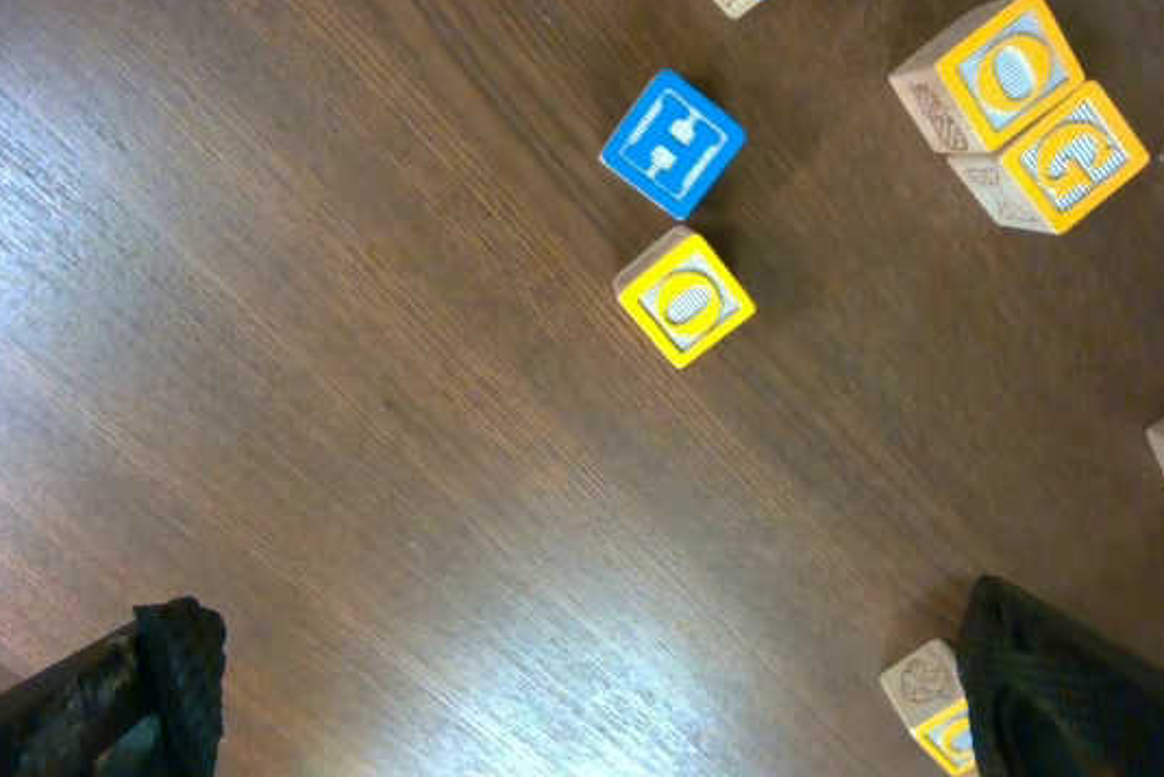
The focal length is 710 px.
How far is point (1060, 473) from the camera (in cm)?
25.8
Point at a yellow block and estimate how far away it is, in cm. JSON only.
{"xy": [1010, 70], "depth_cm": 18.8}
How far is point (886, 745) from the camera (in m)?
0.295
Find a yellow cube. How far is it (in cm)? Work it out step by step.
Location: (686, 301)
Edges: (647, 251), (717, 341)
Apparent size = √((717 - 647)² + (341 - 251)²) = 114 px
True size ≈ 3.4 cm
Distance = focal length · true size / apparent size = 710 · 3.4 / 114 = 21.2 cm
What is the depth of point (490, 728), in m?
0.295
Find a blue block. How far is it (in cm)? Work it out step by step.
Location: (677, 142)
Edges: (637, 190), (707, 100)
Apparent size = √((707 - 637)² + (190 - 100)²) = 114 px
True size ≈ 3.0 cm
Distance = focal length · true size / apparent size = 710 · 3.0 / 114 = 18.7 cm
